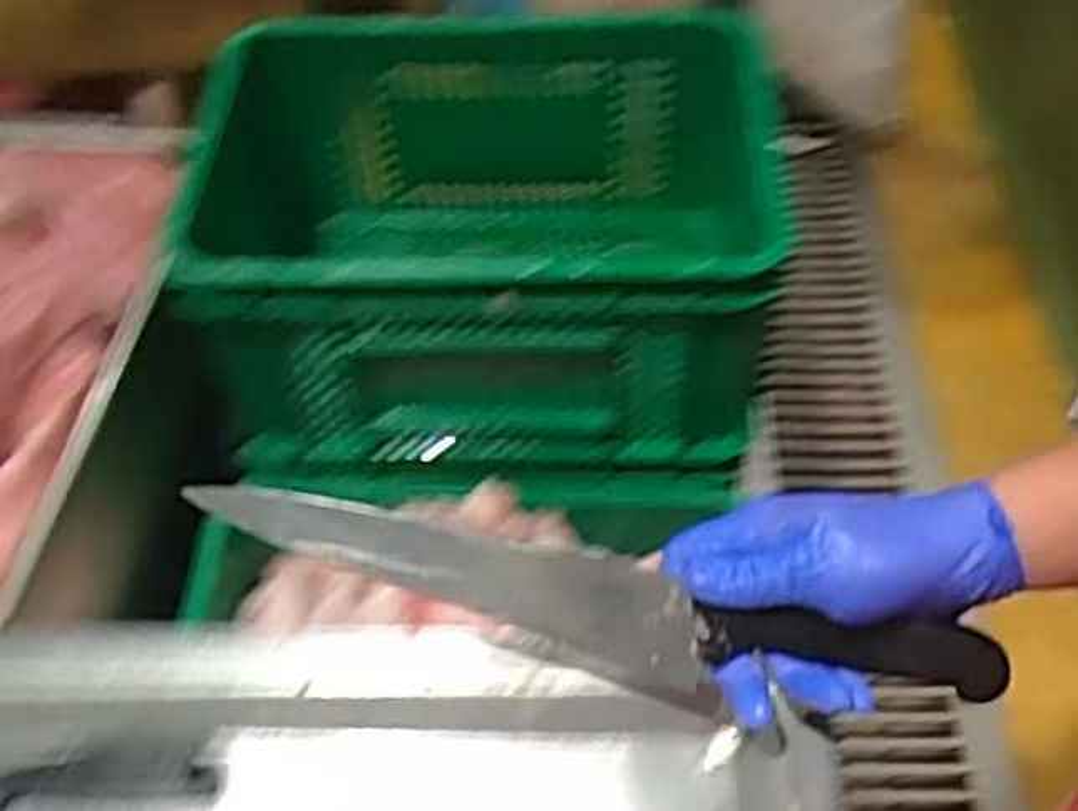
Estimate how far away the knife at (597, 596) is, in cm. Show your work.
Edge pixels: (197, 507), (1012, 668)
Real size across the view ≈ 37.1 cm
Apparent size = √((1012 − 197)² + (668 − 507)²) = 831 px
Focal length ≈ 1130 px
Depth = focal length × real size / apparent size = 1130 × 37.1 / 831 = 50.4 cm
